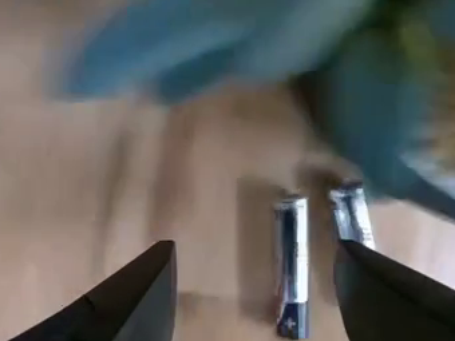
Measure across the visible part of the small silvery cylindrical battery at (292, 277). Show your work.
Actual size ≈ 4.7 cm
Opposite edges: (291, 195), (294, 338)
Apparent size = sqrt((294 - 291)^2 + (338 - 195)^2) = 143 px
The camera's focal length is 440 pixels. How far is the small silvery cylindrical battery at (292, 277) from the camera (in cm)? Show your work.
Distance = focal length * actual size / apparent size = 440 * 4.7 / 143 = 14.5 cm
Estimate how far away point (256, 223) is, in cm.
13.5
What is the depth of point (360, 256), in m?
0.10
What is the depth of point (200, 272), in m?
0.13
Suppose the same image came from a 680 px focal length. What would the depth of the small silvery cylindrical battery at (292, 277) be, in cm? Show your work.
Distance = focal length * actual size / apparent size = 680 * 4.7 / 143 = 22.3 cm
